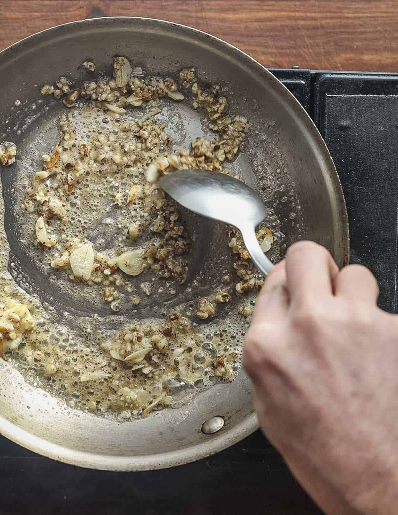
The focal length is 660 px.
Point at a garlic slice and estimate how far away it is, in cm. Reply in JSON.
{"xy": [82, 261], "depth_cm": 48.9}
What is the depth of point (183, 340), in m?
0.494
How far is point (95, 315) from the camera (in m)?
0.496
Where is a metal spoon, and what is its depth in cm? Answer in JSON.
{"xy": [221, 204], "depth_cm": 44.5}
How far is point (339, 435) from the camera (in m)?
0.302
